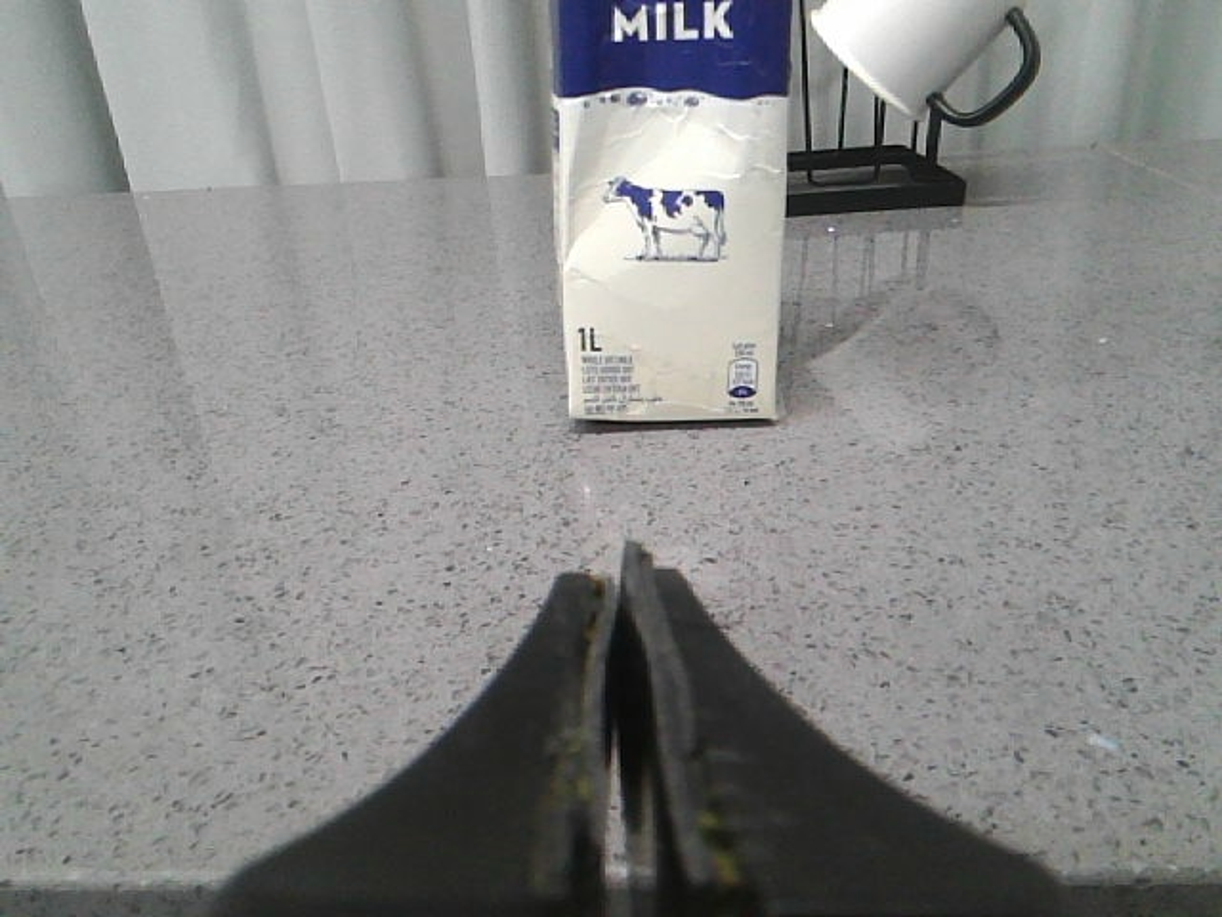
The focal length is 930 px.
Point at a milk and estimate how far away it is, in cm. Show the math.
Position in the image: (669, 176)
Endpoints: (554, 210), (783, 210)
Size in pixels = 783 - 554 = 229 px
True size: about 7.3 cm
Distance = focal length * true size / size in pixels = 930 * 7.3 / 229 = 29.6 cm
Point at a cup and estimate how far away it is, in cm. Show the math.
Position in the image: (905, 48)
Endpoints: (842, 63), (1039, 63)
Size in pixels = 1039 - 842 = 197 px
True size: about 10.5 cm
Distance = focal length * true size / size in pixels = 930 * 10.5 / 197 = 49.6 cm
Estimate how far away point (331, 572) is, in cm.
26.6
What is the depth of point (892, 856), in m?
0.060
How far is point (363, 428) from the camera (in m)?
0.348
